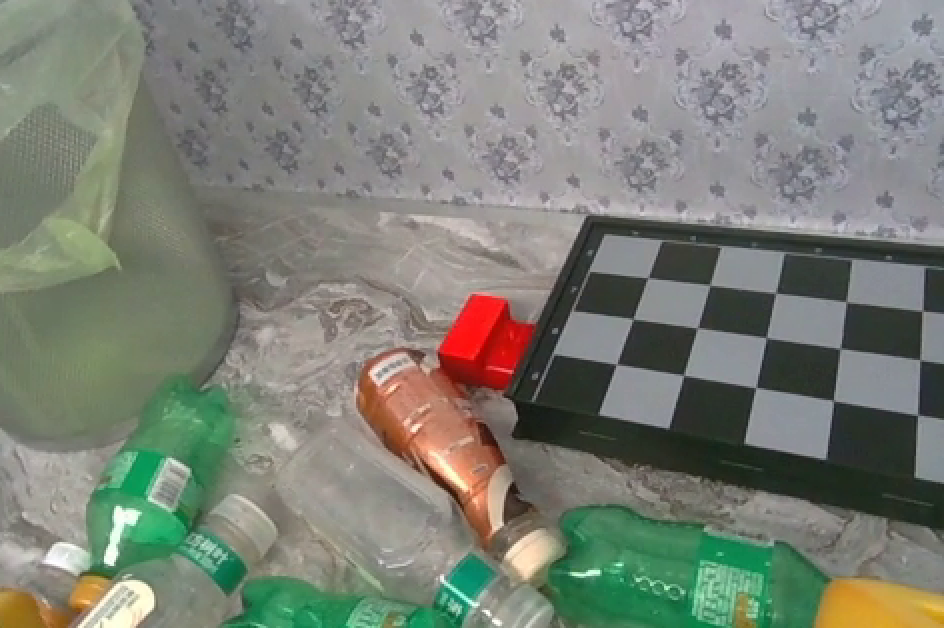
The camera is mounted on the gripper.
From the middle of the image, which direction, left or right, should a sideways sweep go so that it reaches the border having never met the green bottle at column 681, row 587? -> Left
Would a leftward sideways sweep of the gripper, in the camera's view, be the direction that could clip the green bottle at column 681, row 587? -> No
